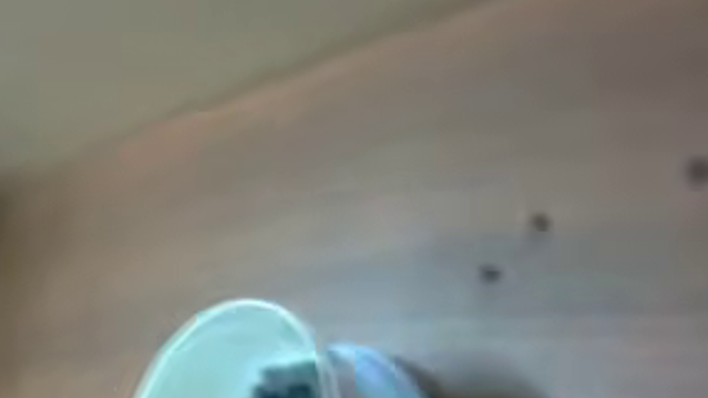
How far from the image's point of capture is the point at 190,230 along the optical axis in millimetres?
722

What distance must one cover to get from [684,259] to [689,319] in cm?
3.0

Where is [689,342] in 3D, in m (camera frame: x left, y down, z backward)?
(-0.151, 0.065, -0.413)

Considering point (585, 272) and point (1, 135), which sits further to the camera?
point (1, 135)

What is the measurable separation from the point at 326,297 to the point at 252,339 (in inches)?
4.29

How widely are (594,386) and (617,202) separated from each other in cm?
10.0

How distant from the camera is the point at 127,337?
0.714 metres

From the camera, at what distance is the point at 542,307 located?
467 mm

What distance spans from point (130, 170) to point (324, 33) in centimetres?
31.2

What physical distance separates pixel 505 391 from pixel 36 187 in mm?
735

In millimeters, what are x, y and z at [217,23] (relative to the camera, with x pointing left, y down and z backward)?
(111, -143, -643)

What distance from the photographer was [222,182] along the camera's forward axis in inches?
28.41

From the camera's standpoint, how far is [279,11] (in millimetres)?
622

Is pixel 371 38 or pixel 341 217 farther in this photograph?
pixel 371 38

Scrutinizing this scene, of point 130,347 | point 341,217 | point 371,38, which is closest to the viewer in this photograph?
point 341,217

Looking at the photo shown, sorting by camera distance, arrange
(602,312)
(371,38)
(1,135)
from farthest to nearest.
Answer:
(1,135) > (371,38) > (602,312)

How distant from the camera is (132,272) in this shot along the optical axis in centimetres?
75.9

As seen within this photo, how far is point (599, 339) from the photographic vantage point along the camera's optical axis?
440mm

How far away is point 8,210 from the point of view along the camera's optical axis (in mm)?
1033

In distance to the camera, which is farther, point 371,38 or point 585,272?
point 371,38

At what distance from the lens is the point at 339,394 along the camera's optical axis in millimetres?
394

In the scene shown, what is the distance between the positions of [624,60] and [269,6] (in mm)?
256

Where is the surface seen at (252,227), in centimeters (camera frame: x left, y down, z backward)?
(8.5, 2.3, -66.3)
